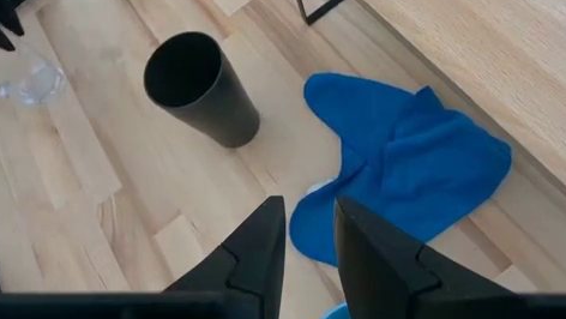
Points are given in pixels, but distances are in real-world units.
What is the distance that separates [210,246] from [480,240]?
26.3 centimetres

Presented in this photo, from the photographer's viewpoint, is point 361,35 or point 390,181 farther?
point 361,35

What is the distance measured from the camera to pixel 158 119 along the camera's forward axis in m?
0.484

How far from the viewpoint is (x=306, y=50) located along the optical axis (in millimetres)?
461

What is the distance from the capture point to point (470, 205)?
0.359 m

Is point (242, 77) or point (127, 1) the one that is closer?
point (242, 77)

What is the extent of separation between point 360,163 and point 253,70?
0.589 ft

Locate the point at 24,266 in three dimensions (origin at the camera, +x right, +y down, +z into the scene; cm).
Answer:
(-31.3, 13.0, 47.0)

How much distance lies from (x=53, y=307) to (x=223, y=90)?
0.313 metres

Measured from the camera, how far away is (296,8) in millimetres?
484

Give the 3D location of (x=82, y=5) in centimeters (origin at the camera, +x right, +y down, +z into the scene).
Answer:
(-31.4, -24.1, 59.2)

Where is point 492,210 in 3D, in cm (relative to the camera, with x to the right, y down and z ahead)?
(19.2, 4.7, 36.0)

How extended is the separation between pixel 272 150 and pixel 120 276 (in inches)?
8.59

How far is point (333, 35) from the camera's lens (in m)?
0.458

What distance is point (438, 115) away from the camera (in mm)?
378

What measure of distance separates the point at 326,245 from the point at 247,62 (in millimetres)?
239

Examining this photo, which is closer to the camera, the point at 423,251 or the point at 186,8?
the point at 423,251

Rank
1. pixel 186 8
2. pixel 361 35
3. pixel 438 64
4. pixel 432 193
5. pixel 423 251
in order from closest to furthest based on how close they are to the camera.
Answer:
pixel 423 251, pixel 438 64, pixel 432 193, pixel 361 35, pixel 186 8

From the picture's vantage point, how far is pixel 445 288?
61mm

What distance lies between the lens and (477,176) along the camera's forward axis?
13.90 inches

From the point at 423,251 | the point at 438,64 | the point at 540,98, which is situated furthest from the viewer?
the point at 438,64

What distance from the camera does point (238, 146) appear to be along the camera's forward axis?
1.447 feet

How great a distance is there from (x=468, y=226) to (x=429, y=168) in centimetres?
6.3
